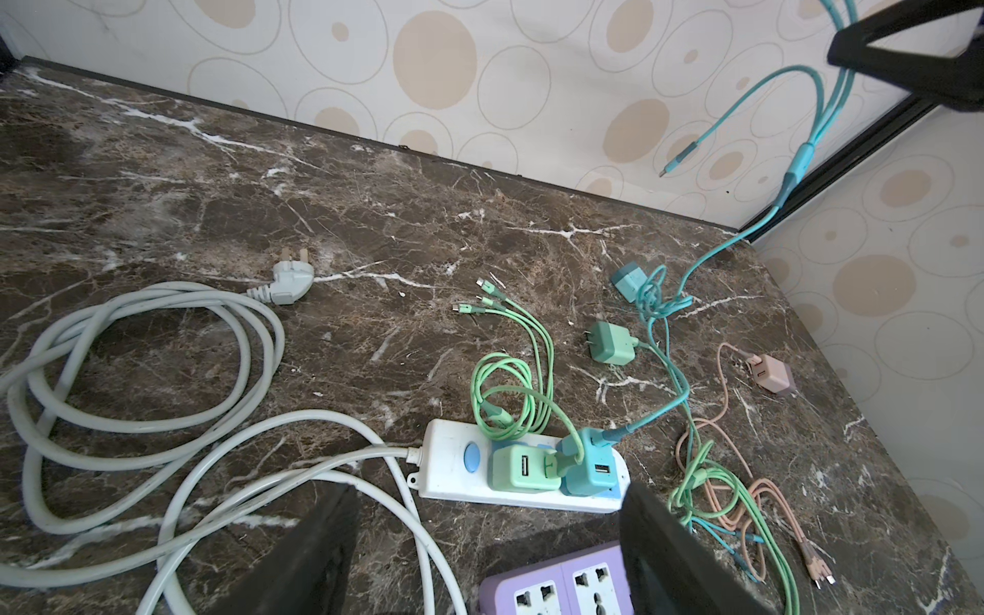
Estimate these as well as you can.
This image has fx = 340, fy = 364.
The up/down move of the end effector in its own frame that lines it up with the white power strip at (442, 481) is 135 mm down.
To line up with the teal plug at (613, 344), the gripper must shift right.
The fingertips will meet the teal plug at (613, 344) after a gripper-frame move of 149 mm right, 126 mm down and 274 mm forward.
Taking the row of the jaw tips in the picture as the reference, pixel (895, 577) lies below it.
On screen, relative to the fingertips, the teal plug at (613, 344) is higher.
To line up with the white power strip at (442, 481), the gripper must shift left.
